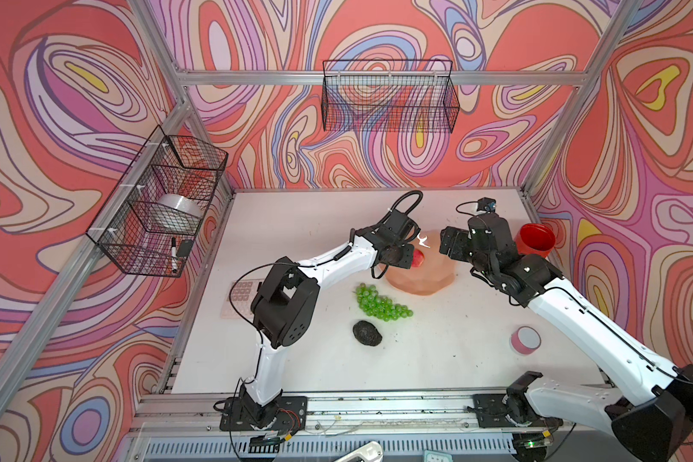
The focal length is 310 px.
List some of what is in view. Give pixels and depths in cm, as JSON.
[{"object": "green fake grape bunch", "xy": [369, 301], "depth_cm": 87.8}, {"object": "dark fake avocado", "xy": [364, 330], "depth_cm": 82.8}]
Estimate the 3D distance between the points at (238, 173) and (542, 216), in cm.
118.8
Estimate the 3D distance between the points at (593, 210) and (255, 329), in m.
0.973
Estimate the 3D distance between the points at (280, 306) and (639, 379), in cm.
51.6
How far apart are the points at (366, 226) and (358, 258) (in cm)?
11.3
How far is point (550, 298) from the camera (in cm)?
48.8
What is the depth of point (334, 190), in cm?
127.4
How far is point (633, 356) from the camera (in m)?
0.426
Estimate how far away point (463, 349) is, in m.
0.852
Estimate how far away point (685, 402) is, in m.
0.424
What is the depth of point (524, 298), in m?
0.522
